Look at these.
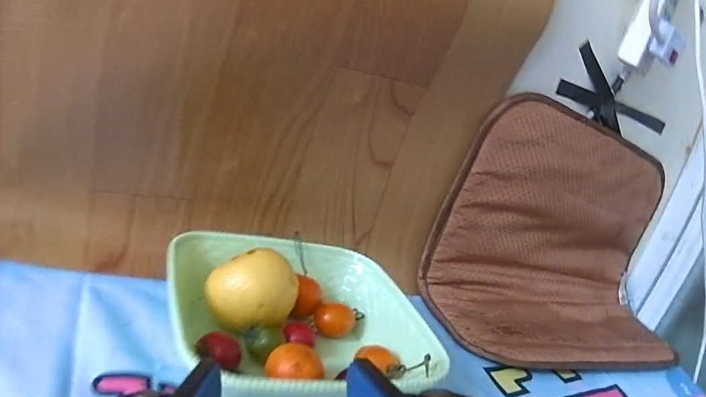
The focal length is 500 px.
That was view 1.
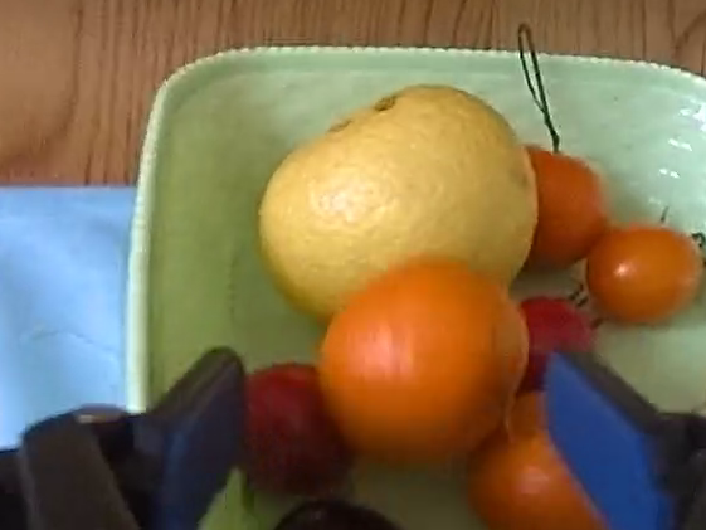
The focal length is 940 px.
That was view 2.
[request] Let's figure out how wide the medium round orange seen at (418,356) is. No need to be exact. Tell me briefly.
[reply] I'd put it at 36 millimetres.
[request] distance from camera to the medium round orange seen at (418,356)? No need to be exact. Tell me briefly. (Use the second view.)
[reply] Looks like 158 millimetres.
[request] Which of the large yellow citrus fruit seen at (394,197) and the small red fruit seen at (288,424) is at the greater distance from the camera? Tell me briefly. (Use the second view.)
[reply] The large yellow citrus fruit is more distant.
